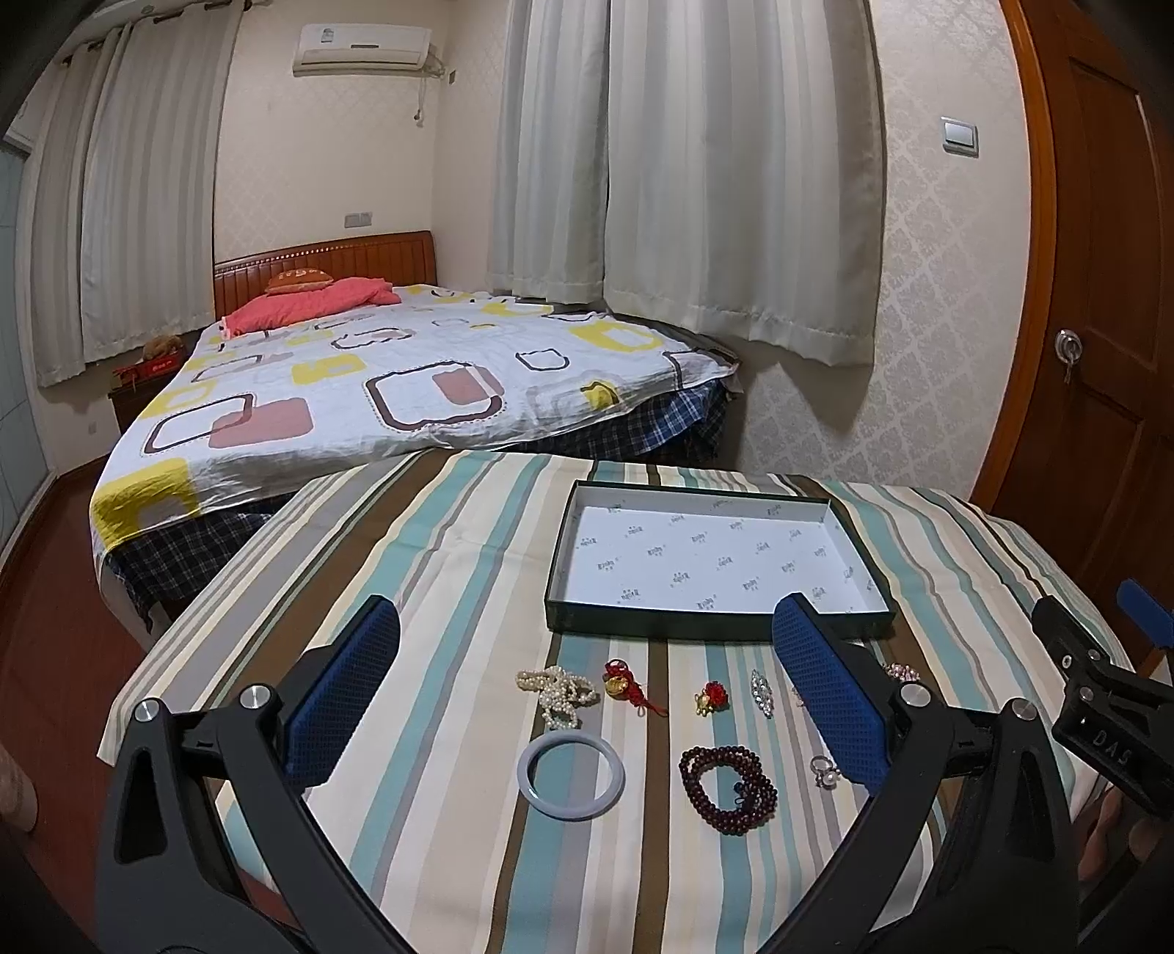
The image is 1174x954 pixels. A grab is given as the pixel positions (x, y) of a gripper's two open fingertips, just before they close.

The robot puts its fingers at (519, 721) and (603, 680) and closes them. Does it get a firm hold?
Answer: No

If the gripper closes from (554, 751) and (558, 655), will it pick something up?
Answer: Yes

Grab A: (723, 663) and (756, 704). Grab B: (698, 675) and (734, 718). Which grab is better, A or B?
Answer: B

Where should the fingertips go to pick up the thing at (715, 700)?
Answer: [[690, 709], [729, 688]]

